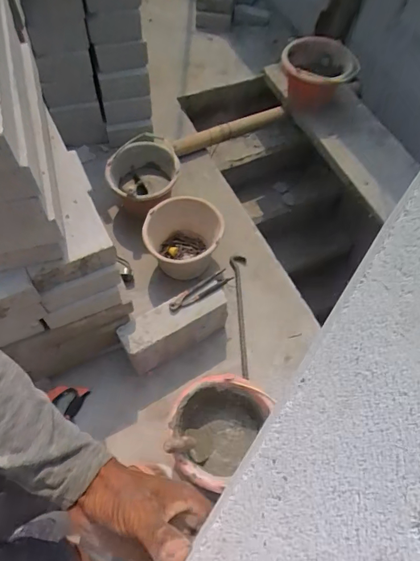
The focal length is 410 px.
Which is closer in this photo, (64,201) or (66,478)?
(66,478)

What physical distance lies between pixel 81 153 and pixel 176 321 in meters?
1.008

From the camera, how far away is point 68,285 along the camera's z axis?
103.9cm

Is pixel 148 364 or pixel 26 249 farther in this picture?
pixel 148 364

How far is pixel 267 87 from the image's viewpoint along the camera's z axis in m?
1.960

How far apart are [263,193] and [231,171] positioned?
231 millimetres

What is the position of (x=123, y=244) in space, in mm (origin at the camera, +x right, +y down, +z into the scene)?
(-357, -146, 1690)

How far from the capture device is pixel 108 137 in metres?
1.846

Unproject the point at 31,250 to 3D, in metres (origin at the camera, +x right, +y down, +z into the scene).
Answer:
(-0.391, -0.066, 0.901)

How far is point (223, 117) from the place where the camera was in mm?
2158

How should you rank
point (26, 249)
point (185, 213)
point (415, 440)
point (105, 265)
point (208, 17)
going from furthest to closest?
point (208, 17), point (185, 213), point (105, 265), point (26, 249), point (415, 440)

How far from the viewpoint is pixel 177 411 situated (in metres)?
1.133

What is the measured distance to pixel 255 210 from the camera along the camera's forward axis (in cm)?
247.5

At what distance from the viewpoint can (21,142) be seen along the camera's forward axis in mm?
740

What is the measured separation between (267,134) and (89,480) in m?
2.138

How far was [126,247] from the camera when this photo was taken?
1.687 meters

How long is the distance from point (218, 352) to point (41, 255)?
74.1 centimetres

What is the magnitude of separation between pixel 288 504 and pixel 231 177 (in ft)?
7.708

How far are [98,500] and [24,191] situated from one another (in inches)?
22.85

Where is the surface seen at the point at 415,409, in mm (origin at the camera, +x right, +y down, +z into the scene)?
(76, 47, 152)

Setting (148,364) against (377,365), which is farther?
(148,364)

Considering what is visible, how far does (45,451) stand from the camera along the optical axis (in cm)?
32.9

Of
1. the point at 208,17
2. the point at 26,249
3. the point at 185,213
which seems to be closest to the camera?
the point at 26,249
